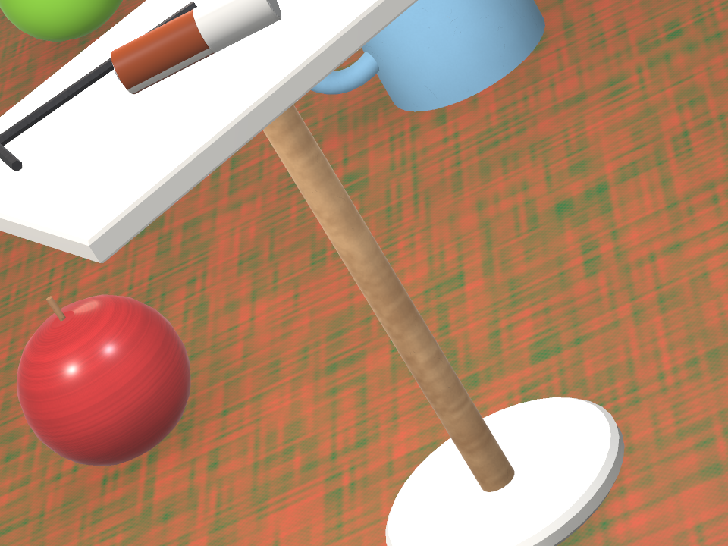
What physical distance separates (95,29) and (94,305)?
17.73 inches

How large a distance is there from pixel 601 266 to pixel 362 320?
0.347 feet

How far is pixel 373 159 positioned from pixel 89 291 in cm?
14.0

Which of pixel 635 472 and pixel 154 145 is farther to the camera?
pixel 635 472

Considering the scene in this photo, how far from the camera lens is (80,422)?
3.406 ft

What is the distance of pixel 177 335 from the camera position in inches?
41.86

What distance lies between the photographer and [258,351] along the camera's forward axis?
1.09m

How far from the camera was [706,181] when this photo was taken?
3.369ft

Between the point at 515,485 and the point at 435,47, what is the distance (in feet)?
1.03

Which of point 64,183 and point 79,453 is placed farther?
point 79,453

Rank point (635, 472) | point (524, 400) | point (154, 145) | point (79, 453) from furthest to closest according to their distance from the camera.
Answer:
point (79, 453) > point (524, 400) > point (635, 472) > point (154, 145)

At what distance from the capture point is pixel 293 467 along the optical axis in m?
1.01

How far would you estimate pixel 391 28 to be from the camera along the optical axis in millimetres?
1176

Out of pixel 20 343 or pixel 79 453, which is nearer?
pixel 79 453

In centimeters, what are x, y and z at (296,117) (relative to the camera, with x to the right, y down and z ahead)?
(-2.1, -4.7, 85.0)

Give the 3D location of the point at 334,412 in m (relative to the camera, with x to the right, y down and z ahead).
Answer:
(-0.011, 0.051, 1.024)

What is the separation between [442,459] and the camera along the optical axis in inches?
37.17

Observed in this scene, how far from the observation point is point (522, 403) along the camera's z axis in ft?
3.11

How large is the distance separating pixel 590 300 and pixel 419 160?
0.597 feet

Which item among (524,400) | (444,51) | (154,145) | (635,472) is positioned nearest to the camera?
(154,145)

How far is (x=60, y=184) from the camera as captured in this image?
80.0cm

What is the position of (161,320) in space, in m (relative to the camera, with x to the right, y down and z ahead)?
(-0.077, 0.018, 1.059)

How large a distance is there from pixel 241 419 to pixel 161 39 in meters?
0.27
